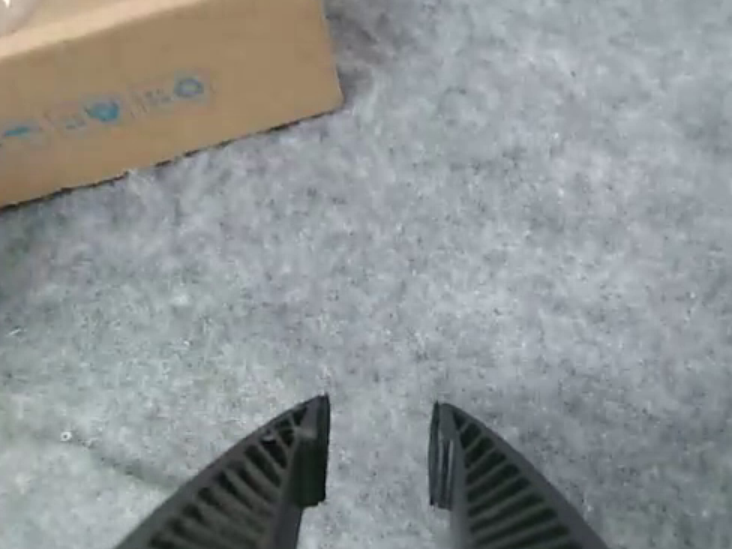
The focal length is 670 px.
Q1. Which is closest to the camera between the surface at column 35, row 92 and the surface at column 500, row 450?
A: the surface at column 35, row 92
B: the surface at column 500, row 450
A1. B

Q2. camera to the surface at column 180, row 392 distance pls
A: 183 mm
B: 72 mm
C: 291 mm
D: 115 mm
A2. A

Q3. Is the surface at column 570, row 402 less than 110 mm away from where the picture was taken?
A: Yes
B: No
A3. B

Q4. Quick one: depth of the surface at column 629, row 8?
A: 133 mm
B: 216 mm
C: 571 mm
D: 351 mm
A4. B

